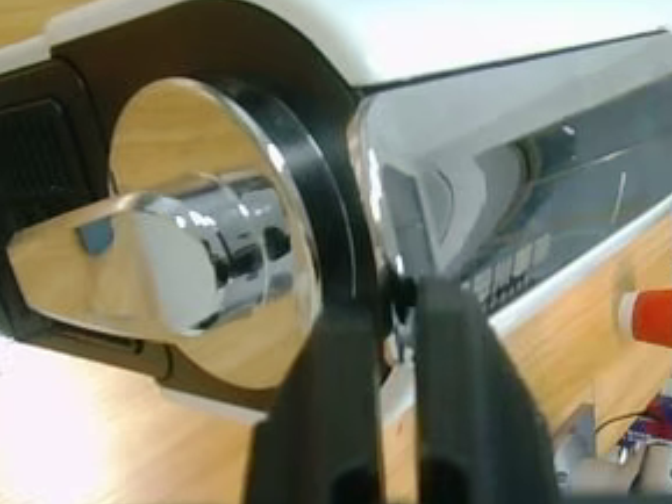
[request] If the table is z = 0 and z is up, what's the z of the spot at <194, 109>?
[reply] 17.5 cm
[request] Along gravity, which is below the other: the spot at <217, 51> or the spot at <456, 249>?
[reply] the spot at <217, 51>
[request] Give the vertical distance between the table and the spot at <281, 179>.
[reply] 19.2 cm
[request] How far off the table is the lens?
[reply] 28.5 cm
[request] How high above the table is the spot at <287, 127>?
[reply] 19.1 cm
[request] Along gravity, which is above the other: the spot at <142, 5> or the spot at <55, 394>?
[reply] the spot at <142, 5>
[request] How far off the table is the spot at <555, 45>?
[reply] 21.1 cm
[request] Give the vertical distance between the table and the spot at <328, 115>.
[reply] 19.9 cm
